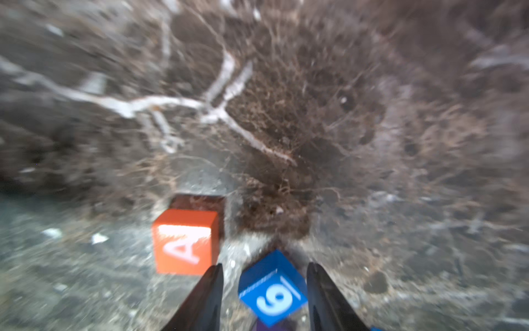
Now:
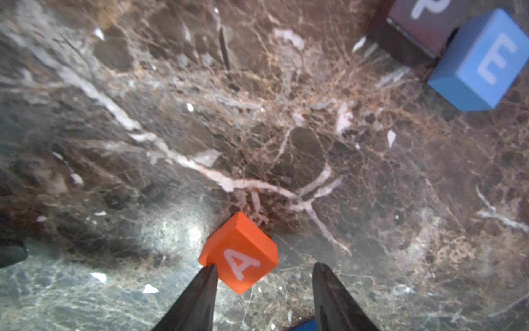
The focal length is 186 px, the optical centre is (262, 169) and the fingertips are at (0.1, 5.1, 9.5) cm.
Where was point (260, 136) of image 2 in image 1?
[137, 40]
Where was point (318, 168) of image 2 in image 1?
[217, 60]
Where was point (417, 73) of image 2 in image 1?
out of view
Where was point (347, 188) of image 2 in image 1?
[262, 77]
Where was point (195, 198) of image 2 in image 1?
[102, 133]
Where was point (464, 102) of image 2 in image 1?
out of view
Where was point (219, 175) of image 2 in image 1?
[113, 100]
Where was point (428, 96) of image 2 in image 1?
out of view
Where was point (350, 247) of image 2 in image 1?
[292, 154]
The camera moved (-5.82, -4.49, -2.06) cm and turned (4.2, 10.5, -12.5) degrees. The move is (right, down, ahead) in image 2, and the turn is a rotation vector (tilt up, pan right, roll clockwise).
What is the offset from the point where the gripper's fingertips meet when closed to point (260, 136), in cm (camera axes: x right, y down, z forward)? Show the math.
Same point in image 1: (137, 40)
Lens distortion: small
With the camera's turn undone = (137, 40) rotated by (-4.2, -10.5, 12.5) degrees = (124, 14)
Shift in x = 124 − 260 = -136 px
Pixels from centre = 124 − 262 = -138 px
Depth = (focal length × move right − pixels from centre × move ahead) ÷ shift = (186 × (-5.82) − (-138) × (-2.06)) ÷ (-136) = (-1082.52 − 284.28) ÷ (-136) = -1366.8 ÷ (-136) = 10.0 cm
Right of the camera = (x − centre x) × depth ÷ focal length = (260 − 262) × 10.0 ÷ 186 = -0.1 cm
Down from the camera = (y − centre y) × depth ÷ focal length = (136 − 169) × 10.0 ÷ 186 = -1.8 cm
From the fingertips = (right, down, depth) − fingertips = (-0.1, -1.8, 10.0) − (0.1, 5.1, 9.5) = (-0.2, -6.9, 0.5) cm
Between the fingers? no
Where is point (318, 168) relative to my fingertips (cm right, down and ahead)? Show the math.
Same point in image 1: (217, 60)
Lens distortion: small
With the camera's turn undone = (217, 60) rotated by (-4.2, -10.5, 12.5) degrees = (206, 62)
Shift in x = 206 − 318 = -112 px
Pixels from centre = 206 − 262 = -56 px
Depth = (focal length × move right − pixels from centre × move ahead) ÷ shift = (186 × (-5.82) − (-56) × (-2.06)) ÷ (-112) = (-1082.52 − 115.36) ÷ (-112) = -1197.88 ÷ (-112) = 10.7 cm
Right of the camera = (x − centre x) × depth ÷ focal length = (318 − 262) × 10.7 ÷ 186 = 3.2 cm
Down from the camera = (y − centre y) × depth ÷ focal length = (168 − 169) × 10.7 ÷ 186 = -0.1 cm
From the fingertips = (right, down, depth) − fingertips = (3.2, -0.1, 10.7) − (0.1, 5.1, 9.5) = (3.1, -5.2, 1.2) cm
Between the fingers? no
